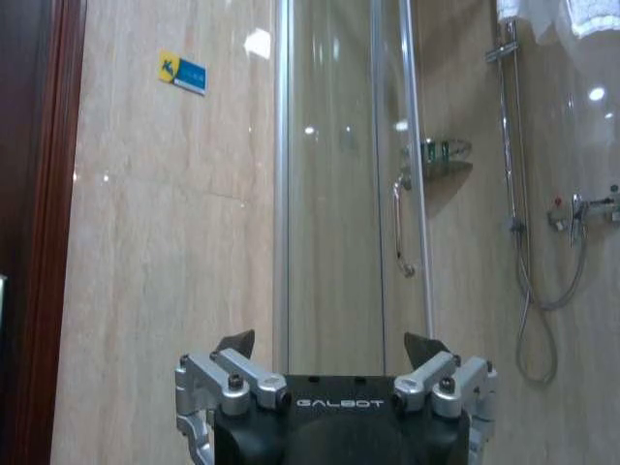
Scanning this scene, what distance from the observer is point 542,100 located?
1.18m

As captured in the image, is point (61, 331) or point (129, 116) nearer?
point (61, 331)

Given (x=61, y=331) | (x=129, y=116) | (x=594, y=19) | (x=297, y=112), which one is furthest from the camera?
(x=297, y=112)

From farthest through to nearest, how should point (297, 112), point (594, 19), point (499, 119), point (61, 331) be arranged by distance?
point (499, 119) → point (297, 112) → point (61, 331) → point (594, 19)

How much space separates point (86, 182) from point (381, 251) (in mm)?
661

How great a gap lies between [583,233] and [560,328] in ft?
0.83

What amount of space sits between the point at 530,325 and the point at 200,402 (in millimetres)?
1321

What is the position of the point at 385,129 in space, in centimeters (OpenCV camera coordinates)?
(15.8, -17.9, 71.4)

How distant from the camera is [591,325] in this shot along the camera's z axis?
3.372ft

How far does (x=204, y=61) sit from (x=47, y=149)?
41.9cm

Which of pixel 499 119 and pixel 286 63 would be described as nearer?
pixel 286 63

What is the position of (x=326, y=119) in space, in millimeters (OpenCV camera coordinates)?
(35, -248, 907)

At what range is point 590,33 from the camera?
0.49 meters

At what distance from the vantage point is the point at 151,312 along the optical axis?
74.9cm

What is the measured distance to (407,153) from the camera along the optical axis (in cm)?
68.3

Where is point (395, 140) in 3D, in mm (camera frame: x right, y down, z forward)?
(179, -156, 700)

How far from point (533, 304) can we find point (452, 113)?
27.64 inches

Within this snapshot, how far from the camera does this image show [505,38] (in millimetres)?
1261

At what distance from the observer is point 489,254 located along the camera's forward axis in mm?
1287

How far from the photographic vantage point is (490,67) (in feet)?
4.32

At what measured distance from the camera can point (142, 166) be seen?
2.533ft

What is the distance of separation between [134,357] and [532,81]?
1.48 m

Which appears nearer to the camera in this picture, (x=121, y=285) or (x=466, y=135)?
(x=121, y=285)
